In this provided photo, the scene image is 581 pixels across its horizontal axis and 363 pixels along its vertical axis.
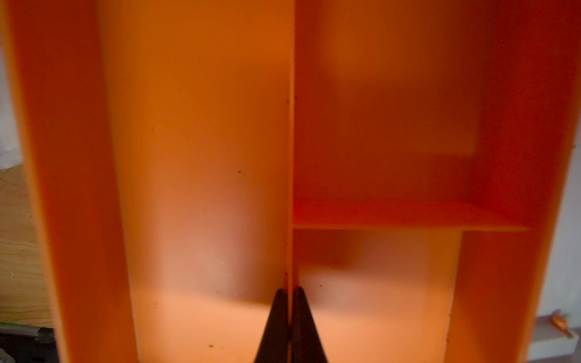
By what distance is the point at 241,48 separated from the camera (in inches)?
3.24

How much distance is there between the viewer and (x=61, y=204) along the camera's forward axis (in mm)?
79

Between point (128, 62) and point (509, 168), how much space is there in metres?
0.147

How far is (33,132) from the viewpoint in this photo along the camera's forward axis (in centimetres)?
6.9

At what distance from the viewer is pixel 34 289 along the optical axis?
9.34 inches

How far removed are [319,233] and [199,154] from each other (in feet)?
0.200

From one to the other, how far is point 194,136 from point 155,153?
0.060 feet

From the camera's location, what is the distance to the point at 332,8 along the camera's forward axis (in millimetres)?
77

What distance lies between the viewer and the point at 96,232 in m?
0.092

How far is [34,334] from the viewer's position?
9.84 inches

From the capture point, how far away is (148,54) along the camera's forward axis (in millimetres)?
84

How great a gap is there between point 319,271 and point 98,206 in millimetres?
100

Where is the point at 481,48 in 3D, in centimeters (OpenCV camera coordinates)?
(7.1, -4.6, 8.0)

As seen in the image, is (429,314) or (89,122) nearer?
(89,122)

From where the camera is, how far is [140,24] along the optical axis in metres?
0.081

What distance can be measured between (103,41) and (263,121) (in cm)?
6.7

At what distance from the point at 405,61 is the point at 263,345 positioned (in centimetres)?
10.2

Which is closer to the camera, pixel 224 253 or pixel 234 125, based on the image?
pixel 234 125

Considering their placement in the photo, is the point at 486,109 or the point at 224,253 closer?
the point at 486,109

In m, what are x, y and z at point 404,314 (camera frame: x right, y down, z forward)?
(0.062, 0.068, 0.123)

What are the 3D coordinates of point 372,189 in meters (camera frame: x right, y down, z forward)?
(0.035, 0.003, 0.094)
